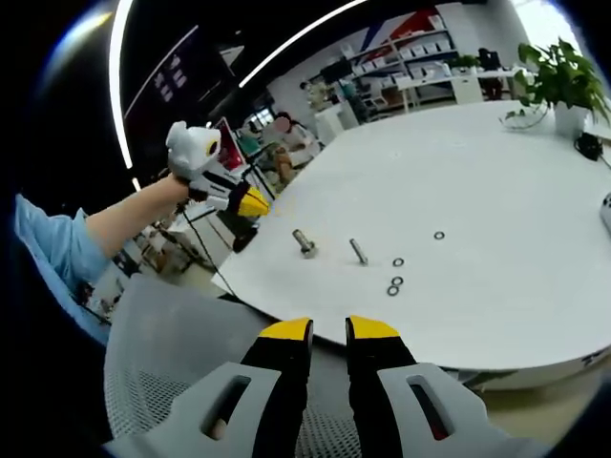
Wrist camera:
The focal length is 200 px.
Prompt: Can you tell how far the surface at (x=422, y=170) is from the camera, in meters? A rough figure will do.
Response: 0.48 m

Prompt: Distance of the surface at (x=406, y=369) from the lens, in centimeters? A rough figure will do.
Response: 6 cm

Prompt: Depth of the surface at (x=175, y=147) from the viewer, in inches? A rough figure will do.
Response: 8 in

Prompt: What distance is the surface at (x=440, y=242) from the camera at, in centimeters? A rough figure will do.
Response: 30 cm

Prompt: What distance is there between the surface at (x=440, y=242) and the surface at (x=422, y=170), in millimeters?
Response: 266 mm

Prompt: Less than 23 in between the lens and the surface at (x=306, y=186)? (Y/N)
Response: N

